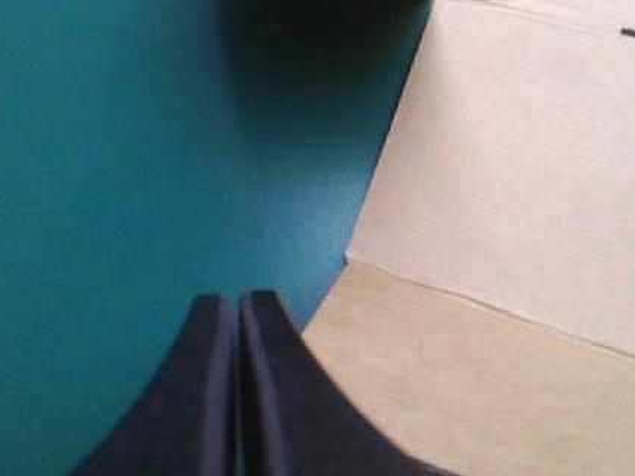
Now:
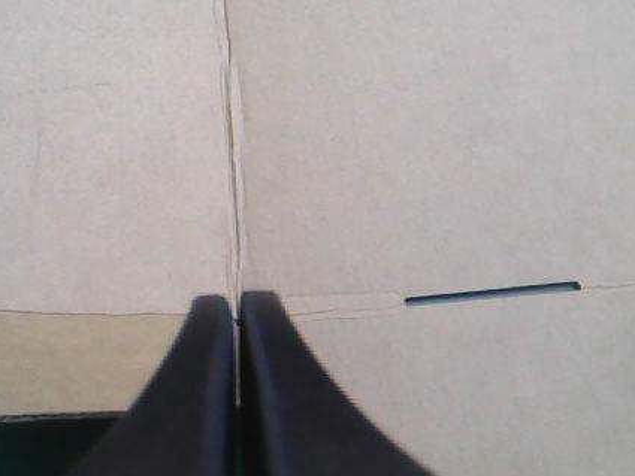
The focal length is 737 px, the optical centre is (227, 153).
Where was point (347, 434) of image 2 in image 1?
on the gripper
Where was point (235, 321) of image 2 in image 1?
on the gripper
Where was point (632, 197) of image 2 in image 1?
out of view
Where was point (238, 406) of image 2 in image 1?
on the gripper
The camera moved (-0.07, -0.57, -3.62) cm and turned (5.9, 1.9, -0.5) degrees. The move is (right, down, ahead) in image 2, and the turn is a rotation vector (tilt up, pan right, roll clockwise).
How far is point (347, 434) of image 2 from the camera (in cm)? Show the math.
In image 1: it moves with the camera, so can't triangulate
Depth ≈ 7.6 cm
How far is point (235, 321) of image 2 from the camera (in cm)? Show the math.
In image 1: it moves with the camera, so can't triangulate
Depth ≈ 10.4 cm
